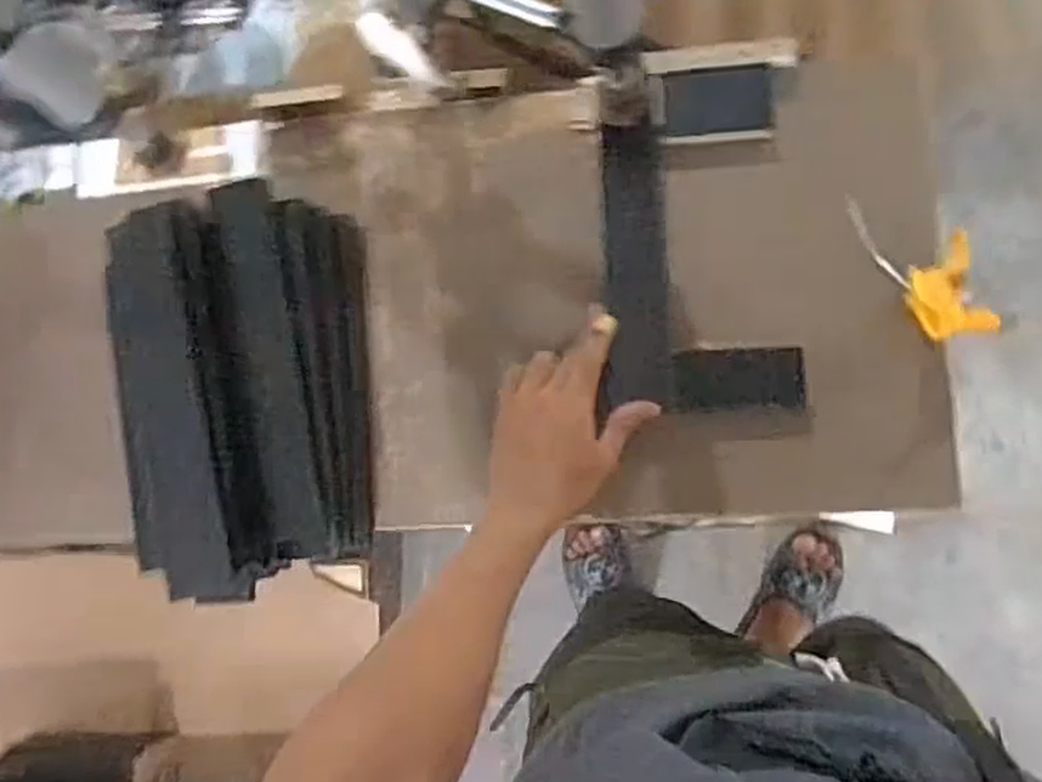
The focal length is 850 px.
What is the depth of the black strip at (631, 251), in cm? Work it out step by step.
Edges: (637, 124), (635, 399)
Actual size ≈ 23.7 cm
Size in the image = √((637 − 635)² + (399 − 124)²) = 275 px
Depth = focal length × actual size / size in the image = 850 × 23.7 / 275 = 73.3 cm
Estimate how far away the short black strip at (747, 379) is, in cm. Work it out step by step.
Edges: (674, 381), (805, 377)
Actual size ≈ 10.9 cm
Size in the image = √((805 − 674)² + (381 − 377)²) = 131 px
Depth = focal length × actual size / size in the image = 850 × 10.9 / 131 = 70.7 cm
